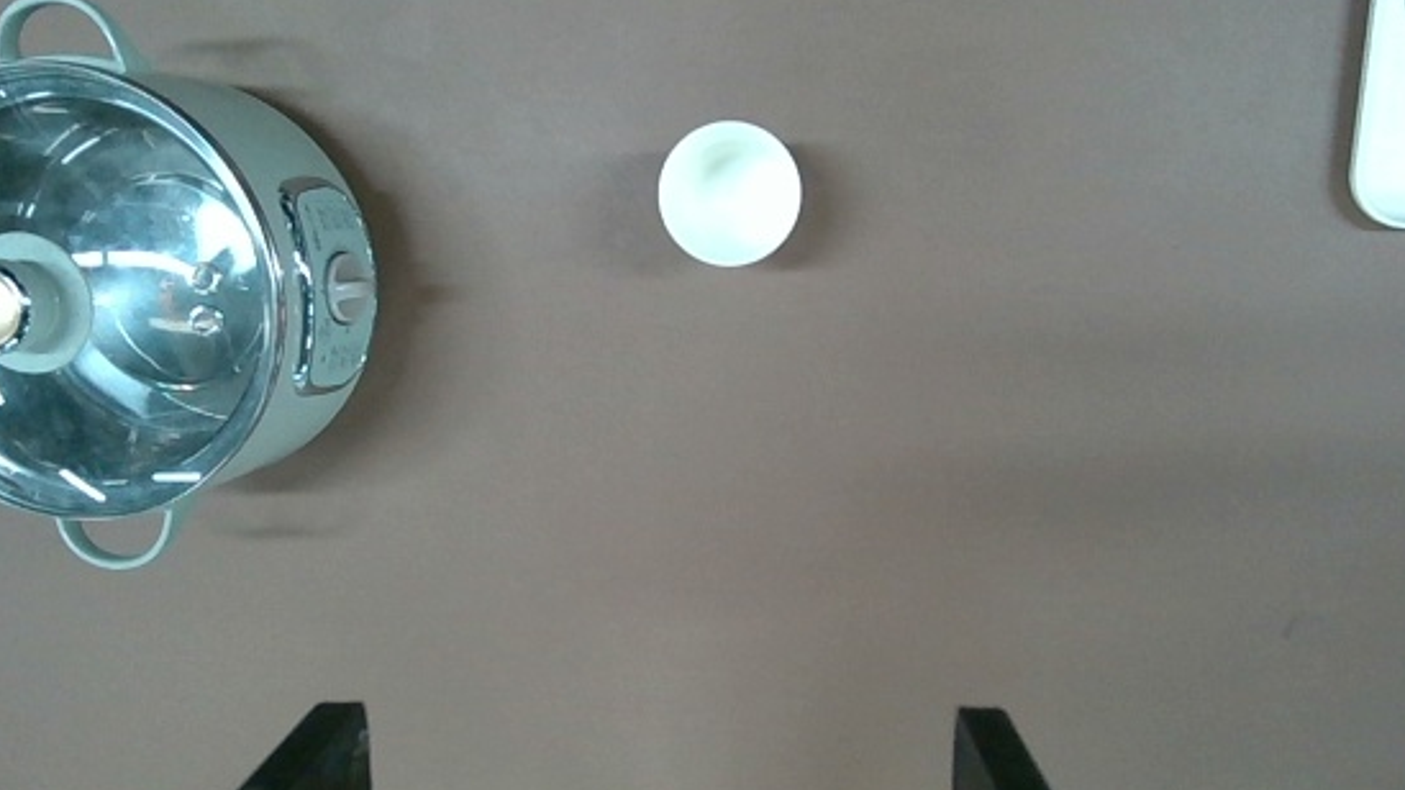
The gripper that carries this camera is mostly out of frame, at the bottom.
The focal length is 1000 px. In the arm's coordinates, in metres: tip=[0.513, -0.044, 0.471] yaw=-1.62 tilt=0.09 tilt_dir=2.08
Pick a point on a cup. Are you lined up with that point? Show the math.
Cup: pixel (729, 191)
Spot straight below the gripper: (763, 381)
Error right in the image ≈ -0.015 m
Error up in the image ≈ 0.116 m
Image right, in the arm's axes = (cos(yaw), sin(yaw)) = (cos(-1.62), sin(-1.62)) = (-0.049, -0.999)
Image up, in the arm's axes = (-sin(yaw), cos(yaw)) = (0.999, -0.049)
Move = error right * image right + error up * image up = -0.015 * (-0.049, -0.999) + 0.116 * (0.999, -0.049) = (0.117, 0.009) m
New position = tip + move = (0.513, -0.044) + (0.117, 0.009) = (0.630, -0.035) m
Length of the move = sqrt(0.117^2 + 0.009^2) = 0.117 m
Lined up (within 0.02 m)? 0.117 >= 0.02, so no
